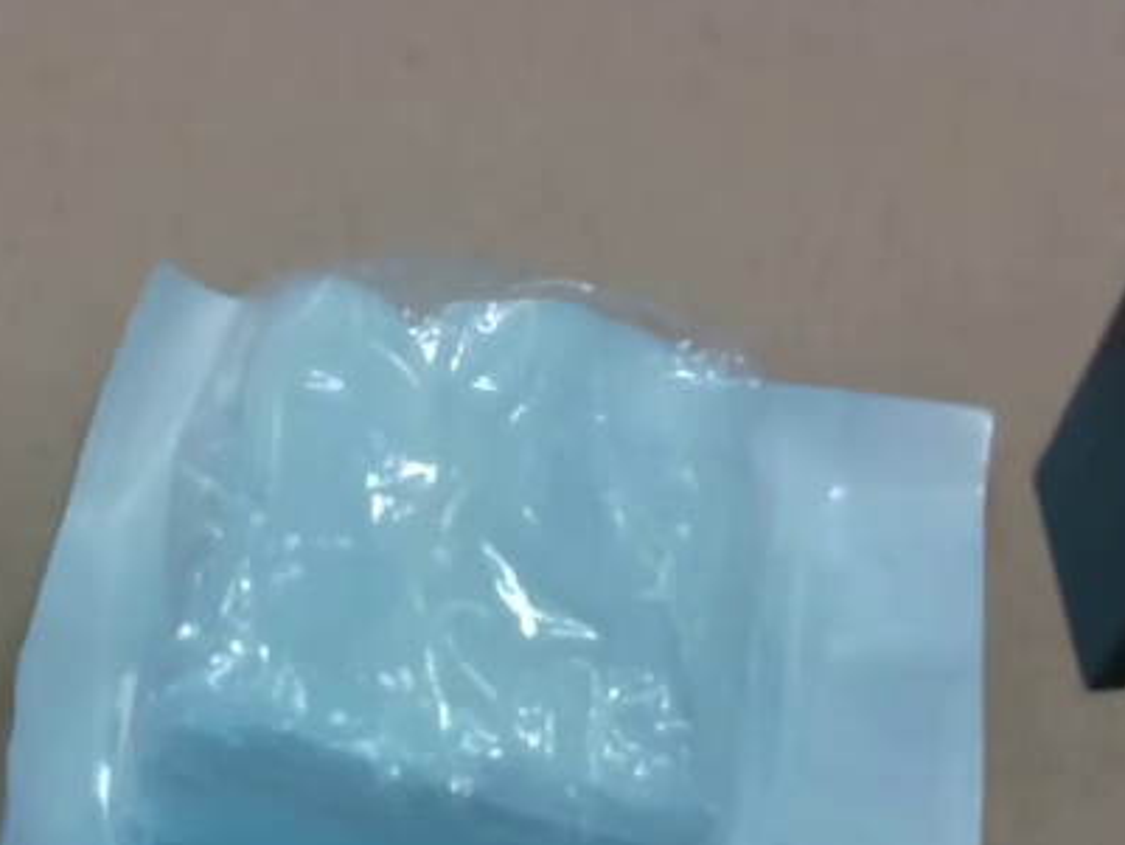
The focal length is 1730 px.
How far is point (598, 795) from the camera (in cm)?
13.4
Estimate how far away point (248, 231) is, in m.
0.190
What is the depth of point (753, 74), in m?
0.204
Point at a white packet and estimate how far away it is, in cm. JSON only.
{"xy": [200, 815], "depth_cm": 14.0}
